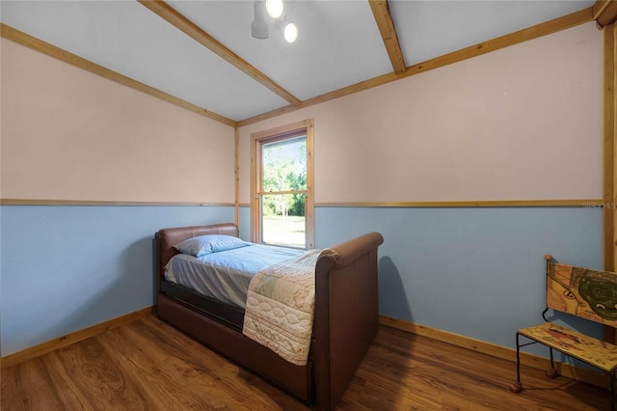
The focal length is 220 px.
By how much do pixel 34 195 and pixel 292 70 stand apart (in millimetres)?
2423

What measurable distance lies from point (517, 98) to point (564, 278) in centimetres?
133

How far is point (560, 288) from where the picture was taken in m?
1.51

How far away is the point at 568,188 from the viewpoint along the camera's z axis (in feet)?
5.06

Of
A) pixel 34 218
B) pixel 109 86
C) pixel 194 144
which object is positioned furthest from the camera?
pixel 194 144

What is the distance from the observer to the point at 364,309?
1717 millimetres

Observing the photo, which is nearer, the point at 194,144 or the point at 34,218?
the point at 34,218

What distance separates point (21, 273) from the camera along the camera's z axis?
5.55 feet

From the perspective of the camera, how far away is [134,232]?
7.63 ft

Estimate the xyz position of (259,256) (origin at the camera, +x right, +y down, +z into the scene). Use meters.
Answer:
(-0.48, 0.50, 2.17)

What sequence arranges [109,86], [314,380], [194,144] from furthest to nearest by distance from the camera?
[194,144], [109,86], [314,380]

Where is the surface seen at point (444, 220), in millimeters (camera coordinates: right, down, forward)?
(1212, 133, 1949)

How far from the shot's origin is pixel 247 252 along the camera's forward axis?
2.34 metres

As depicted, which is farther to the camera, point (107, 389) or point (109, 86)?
point (109, 86)

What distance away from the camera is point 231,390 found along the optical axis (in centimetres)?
142

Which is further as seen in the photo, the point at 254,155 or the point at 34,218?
the point at 254,155

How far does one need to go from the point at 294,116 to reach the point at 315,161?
2.31ft

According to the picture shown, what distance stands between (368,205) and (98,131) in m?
2.72

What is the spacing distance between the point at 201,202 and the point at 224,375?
208cm

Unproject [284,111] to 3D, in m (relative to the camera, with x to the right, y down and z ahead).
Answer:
(-0.32, -1.26, 2.94)

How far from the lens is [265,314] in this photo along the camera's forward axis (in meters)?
1.41

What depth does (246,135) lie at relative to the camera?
334 centimetres

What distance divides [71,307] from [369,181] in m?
2.97
